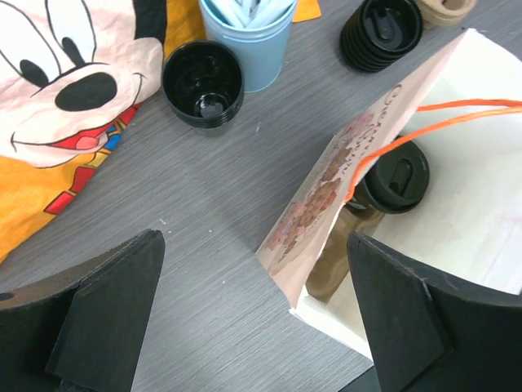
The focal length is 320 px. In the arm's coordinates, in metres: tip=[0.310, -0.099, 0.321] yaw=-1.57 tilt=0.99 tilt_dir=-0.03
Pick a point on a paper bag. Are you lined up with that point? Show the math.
Paper bag: at (462, 230)
Where the gripper would land if it went straight down: (247, 234)
Offset right in the image ≈ 0.184 m
Offset up in the image ≈ 0.003 m
Image right, in the arm's axes = (cos(yaw), sin(yaw)) = (cos(-1.57), sin(-1.57)) = (0.001, -1.000)
Image up, in the arm's axes = (-sin(yaw), cos(yaw)) = (1.000, 0.001)
Move = offset right × image right + offset up × image up = 0.184 × (0.001, -1.000) + 0.003 × (1.000, 0.001) = (0.003, -0.184) m
New position = tip + move = (0.310, -0.099) + (0.003, -0.184) = (0.313, -0.283) m
Length of the move = √(0.003² + (-0.184)²) = 0.184 m
Lined up (within 0.02 m)? 0.184 ≥ 0.02, so no
